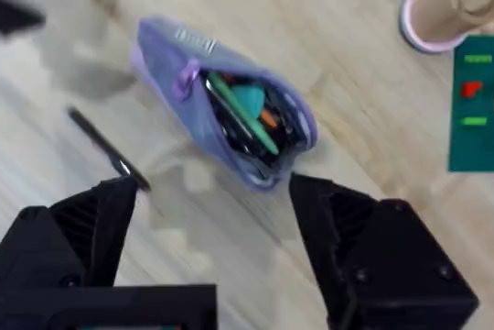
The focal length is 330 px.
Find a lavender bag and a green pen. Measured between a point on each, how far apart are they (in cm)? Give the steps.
Lavender bag: at (175, 54), depth ~ 30.2 cm
Green pen: at (254, 126), depth ~ 35.8 cm
Offset in the image plane ~ 9.9 cm
Depth offset = 35.8 - 30.2 = 5.6 cm
Distance = sqrt(offset in the image plane**2 + depth offset**2) = sqrt(9.9**2 + 5.6**2) = 11.4 cm
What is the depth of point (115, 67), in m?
0.388
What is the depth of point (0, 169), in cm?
38.9
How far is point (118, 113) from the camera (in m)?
0.390
